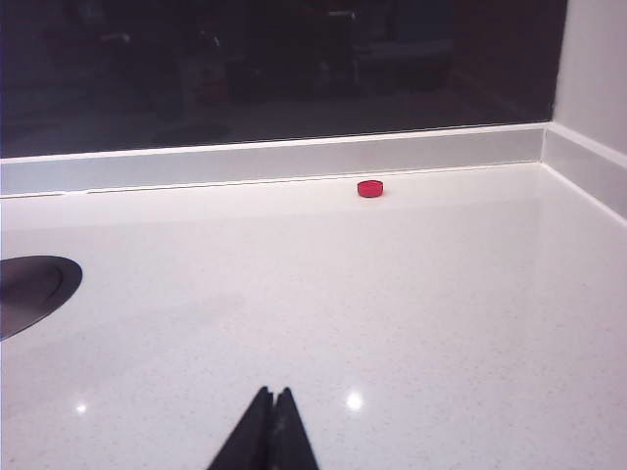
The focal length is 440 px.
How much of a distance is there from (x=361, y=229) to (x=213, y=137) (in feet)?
0.967

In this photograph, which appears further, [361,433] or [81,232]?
[81,232]

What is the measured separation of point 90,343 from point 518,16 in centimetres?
59.6

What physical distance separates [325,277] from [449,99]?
1.184 ft

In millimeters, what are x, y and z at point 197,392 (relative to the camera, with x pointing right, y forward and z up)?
(-73, 268, -95)

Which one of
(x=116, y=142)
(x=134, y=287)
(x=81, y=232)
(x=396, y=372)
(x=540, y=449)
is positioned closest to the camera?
(x=540, y=449)

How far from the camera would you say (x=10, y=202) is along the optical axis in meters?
0.643

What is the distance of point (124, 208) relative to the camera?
583 millimetres

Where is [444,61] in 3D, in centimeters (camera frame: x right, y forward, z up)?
(16.5, 58.9, 22.7)

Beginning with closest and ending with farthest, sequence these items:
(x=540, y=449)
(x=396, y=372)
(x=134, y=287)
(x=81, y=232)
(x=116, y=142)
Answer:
(x=540, y=449) → (x=396, y=372) → (x=134, y=287) → (x=81, y=232) → (x=116, y=142)

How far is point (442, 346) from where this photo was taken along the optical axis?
0.950 feet

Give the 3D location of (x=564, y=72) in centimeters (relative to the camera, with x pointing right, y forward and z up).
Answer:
(31.7, 57.8, 20.8)

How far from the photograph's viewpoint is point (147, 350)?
1.012ft

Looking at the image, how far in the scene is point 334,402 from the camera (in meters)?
0.253

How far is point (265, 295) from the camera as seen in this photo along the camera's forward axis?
14.25 inches

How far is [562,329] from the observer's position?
0.971ft

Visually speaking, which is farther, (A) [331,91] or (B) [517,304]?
(A) [331,91]

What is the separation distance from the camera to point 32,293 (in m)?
0.387

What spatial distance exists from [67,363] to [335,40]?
481 millimetres

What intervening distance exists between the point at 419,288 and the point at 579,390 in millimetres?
131

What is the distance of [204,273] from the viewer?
40.3 cm

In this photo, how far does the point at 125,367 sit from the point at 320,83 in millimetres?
447

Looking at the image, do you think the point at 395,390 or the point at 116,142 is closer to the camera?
the point at 395,390
